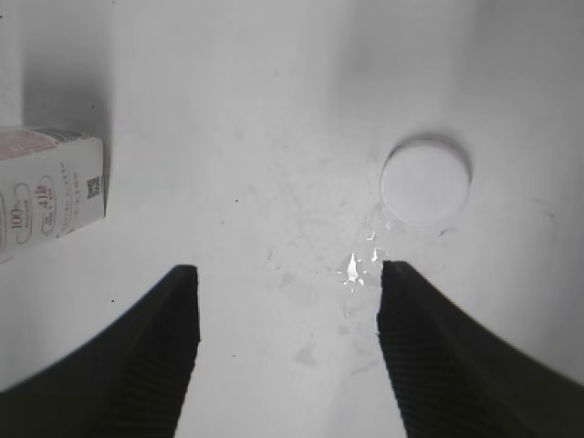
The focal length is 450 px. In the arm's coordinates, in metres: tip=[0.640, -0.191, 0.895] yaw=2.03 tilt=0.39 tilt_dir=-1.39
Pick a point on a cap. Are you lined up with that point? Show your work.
Cap: pixel (424, 181)
Going straight down, the gripper lands at: (368, 185)
Error right in the image ≈ 0.026 m
Error up in the image ≈ 0.006 m
Image right, in the arm's axes = (cos(yaw), sin(yaw)) = (cos(2.03), sin(2.03)) = (-0.443, 0.896)
Image up, in the arm's axes = (-sin(yaw), cos(yaw)) = (-0.896, -0.443)
Move = error right × image right + error up × image up = 0.026 × (-0.443, 0.896) + 0.006 × (-0.896, -0.443) = (-0.017, 0.021) m
Target = tip + move = (0.640, -0.191) + (-0.017, 0.021) = (0.623, -0.170) m
Length of the move = √((-0.017)² + 0.021²) = 0.027 m
Lined up (within 0.02 m)? 0.027 ≥ 0.02, so no
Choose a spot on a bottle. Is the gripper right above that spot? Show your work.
Bottle: pixel (46, 188)
Going straight down, the gripper lands at: (368, 185)
Error right in the image ≈ -0.148 m
Error up in the image ≈ -0.002 m
Image right, in the arm's axes = (cos(yaw), sin(yaw)) = (cos(2.03), sin(2.03)) = (-0.443, 0.896)
Image up, in the arm's axes = (-sin(yaw), cos(yaw)) = (-0.896, -0.443)
Move = error right × image right + error up × image up = -0.148 × (-0.443, 0.896) + (-0.002) × (-0.896, -0.443) = (0.067, -0.132) m
Target = tip + move = (0.640, -0.191) + (0.067, -0.132) = (0.707, -0.323) m
Length of the move = √(0.067² + (-0.132)²) = 0.148 m
Lined up (within 0.02 m)? 0.148 ≥ 0.02, so no
